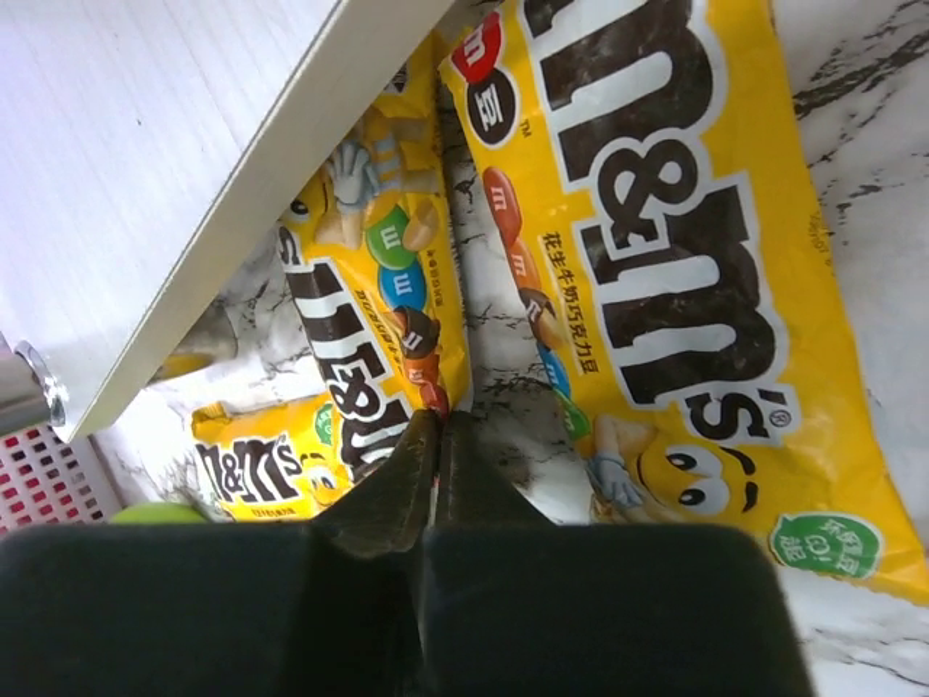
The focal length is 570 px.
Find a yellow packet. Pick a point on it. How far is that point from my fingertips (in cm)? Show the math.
Where the fingertips would meet: pixel (445, 427), depth: about 14.9 cm
Yellow packet: pixel (630, 129), depth: about 8.3 cm
Ahead = object depth - fingertip depth = 8.3 - 14.9 = -6.6 cm
Right of the fingertips: about 3.0 cm
Down from the fingertips: about -5.2 cm
Total distance = sqrt(ahead^2 + right^2 + down^2) = sqrt((-6.6)^2 + 3.0^2 + (-5.2)^2) = 8.9 cm
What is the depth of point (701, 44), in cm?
7.4
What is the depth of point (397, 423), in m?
0.15
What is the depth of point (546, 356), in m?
0.11
